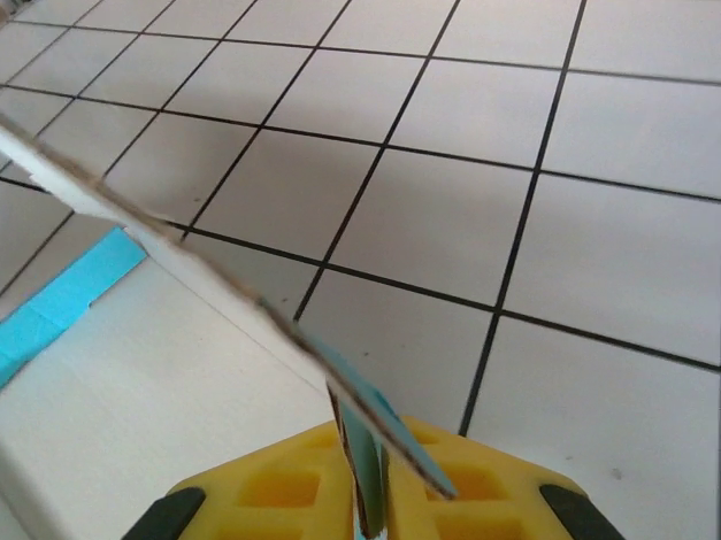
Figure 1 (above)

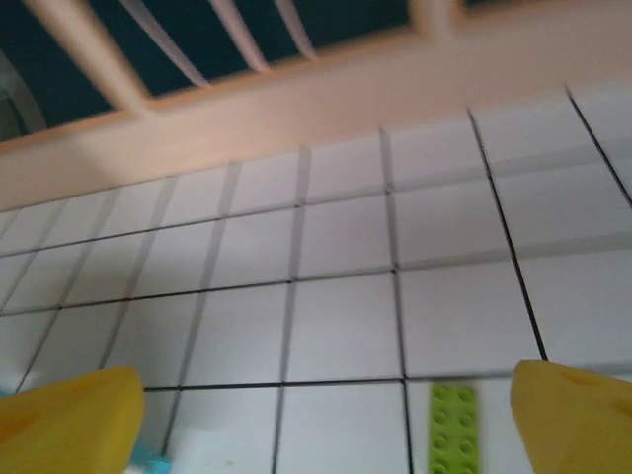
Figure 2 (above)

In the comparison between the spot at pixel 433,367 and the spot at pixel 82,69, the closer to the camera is the spot at pixel 433,367.
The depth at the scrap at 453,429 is 26.5 cm.
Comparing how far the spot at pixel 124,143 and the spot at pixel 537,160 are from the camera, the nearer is the spot at pixel 537,160.
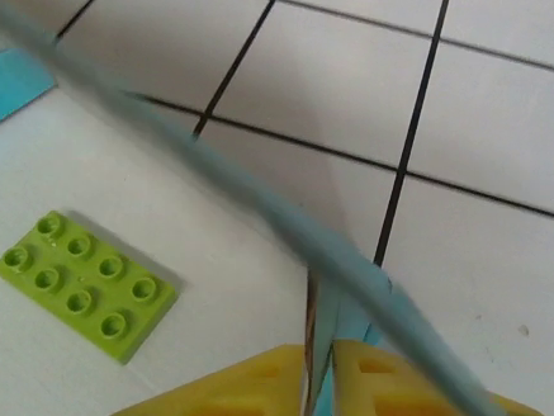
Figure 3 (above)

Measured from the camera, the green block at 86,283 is 19.3 cm away.
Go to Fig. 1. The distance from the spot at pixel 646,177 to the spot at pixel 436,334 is 15.6 cm.
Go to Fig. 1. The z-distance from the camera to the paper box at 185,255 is 27.6 cm.
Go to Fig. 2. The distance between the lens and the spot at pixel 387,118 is 45.7 cm.
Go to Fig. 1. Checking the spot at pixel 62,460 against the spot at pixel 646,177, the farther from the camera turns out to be the spot at pixel 646,177.
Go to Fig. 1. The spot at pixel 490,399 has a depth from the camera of 20.9 cm.
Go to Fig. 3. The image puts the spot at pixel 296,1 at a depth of 29.7 cm.
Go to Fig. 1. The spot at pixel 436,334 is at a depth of 23.0 cm.
